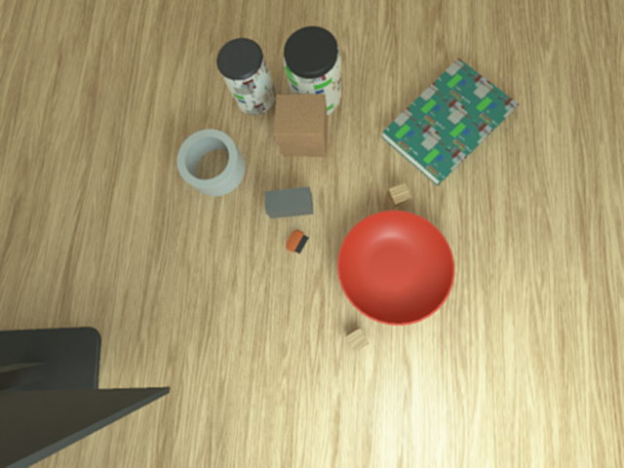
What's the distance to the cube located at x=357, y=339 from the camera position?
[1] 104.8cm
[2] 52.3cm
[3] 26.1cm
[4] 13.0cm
[2]
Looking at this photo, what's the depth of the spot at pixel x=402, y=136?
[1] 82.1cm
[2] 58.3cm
[2]
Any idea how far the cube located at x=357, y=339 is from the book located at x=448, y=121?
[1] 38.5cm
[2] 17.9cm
[1]
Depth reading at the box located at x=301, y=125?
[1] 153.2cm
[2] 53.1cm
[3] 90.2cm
[2]
